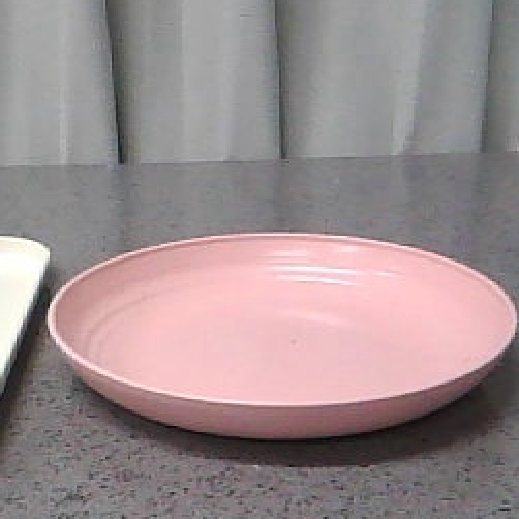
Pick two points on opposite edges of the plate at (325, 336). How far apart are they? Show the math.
Actual size ≈ 18.6 cm
Edge pixels: (52, 336), (511, 336)
Size in pixels = 511 - 52 = 459 px
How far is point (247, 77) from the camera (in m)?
0.789
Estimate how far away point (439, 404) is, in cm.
38.2
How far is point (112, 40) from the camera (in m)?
0.795
